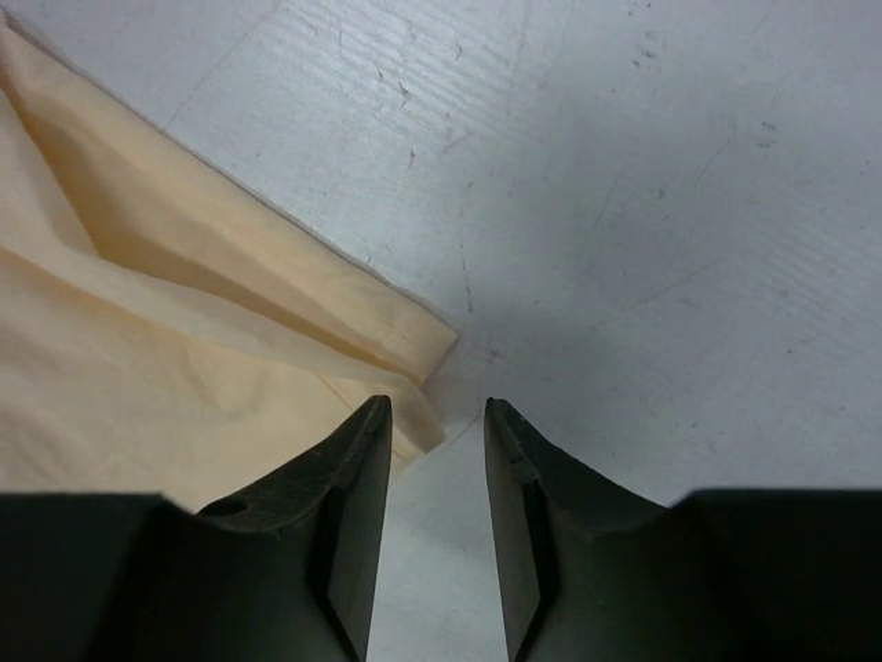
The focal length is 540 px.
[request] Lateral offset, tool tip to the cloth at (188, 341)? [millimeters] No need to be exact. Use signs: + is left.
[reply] +77
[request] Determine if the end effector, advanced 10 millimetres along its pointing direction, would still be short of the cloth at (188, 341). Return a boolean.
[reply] true
